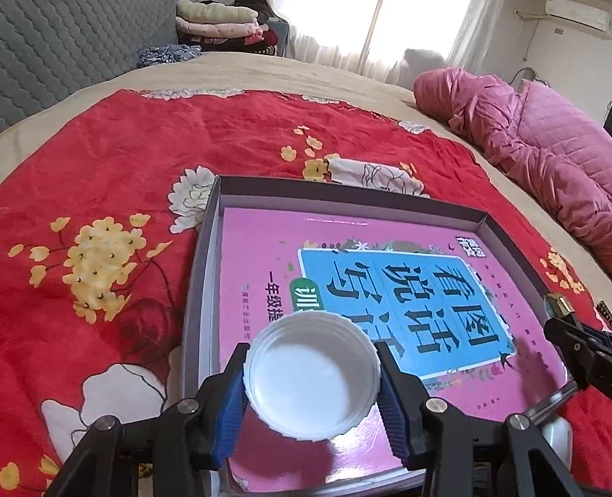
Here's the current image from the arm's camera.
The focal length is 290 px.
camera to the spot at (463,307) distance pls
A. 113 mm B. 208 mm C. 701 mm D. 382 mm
B
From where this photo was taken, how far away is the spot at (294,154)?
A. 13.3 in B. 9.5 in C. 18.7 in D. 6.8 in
A
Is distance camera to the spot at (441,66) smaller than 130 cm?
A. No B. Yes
A
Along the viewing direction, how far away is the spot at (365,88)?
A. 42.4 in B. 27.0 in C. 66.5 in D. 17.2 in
A
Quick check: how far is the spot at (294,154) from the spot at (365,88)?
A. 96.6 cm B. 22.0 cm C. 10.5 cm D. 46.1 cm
A
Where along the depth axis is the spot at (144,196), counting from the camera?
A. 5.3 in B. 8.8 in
B
